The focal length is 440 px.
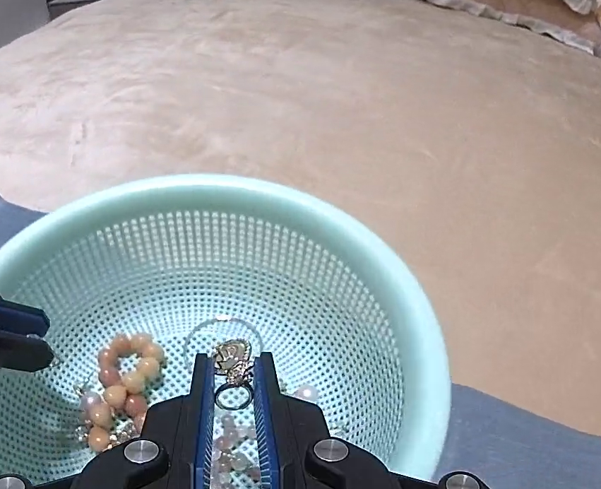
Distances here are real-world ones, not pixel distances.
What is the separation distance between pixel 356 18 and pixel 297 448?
866 millimetres

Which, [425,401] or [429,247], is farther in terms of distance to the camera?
[429,247]

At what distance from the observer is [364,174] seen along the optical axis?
0.362m

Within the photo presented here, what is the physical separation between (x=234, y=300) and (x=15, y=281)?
0.121 meters

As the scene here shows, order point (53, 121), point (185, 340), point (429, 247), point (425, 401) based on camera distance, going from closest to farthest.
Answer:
point (425, 401) → point (185, 340) → point (429, 247) → point (53, 121)

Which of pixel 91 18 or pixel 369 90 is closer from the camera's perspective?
pixel 369 90

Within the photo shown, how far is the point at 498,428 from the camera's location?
0.201 m

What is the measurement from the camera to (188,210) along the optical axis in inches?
8.81

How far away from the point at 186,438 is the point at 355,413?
129mm

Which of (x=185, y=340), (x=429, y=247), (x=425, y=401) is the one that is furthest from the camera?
(x=429, y=247)

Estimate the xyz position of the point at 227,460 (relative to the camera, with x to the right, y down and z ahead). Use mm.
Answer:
(-32, 102, 185)

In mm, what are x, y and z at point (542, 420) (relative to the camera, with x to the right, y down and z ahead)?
(140, 94, 203)

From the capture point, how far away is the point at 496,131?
1.469 feet

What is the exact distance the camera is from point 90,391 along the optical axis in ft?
0.647

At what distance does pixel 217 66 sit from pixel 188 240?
38.8 centimetres

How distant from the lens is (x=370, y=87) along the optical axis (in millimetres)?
503

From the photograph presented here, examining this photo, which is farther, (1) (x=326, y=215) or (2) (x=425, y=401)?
(1) (x=326, y=215)

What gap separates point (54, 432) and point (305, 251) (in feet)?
0.520

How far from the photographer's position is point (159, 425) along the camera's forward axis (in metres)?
0.083

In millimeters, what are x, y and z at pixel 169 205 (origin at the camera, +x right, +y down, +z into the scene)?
(-68, -21, 221)

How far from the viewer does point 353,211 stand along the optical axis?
0.323 m

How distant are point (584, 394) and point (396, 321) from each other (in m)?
0.157

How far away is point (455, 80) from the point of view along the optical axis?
55.5 centimetres
